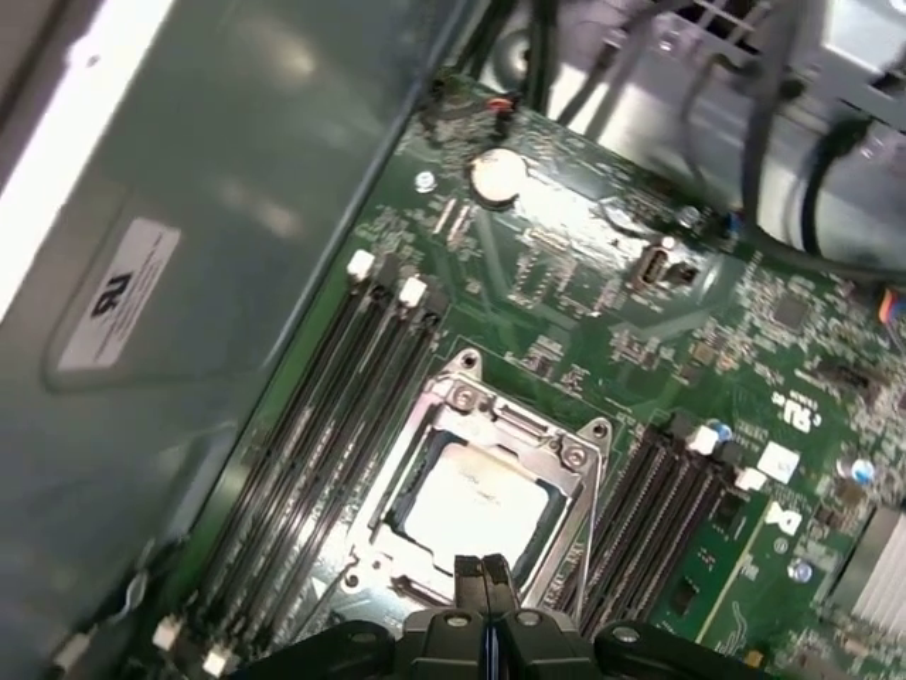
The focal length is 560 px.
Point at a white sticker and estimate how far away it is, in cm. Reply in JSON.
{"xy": [108, 322], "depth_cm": 10.2}
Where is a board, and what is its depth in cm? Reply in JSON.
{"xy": [583, 343], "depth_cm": 21.2}
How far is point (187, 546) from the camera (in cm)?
21.0
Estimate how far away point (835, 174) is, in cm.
22.5
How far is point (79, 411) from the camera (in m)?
0.109
